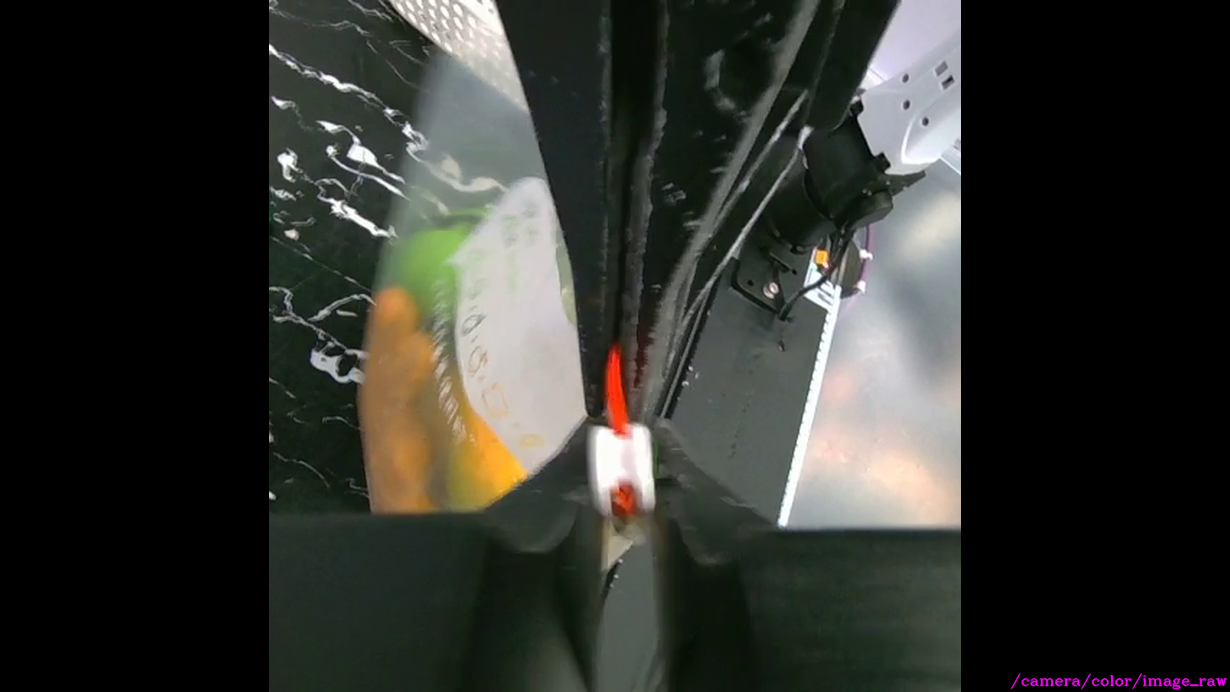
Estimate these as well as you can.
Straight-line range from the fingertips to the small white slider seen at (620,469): 0.046 m.
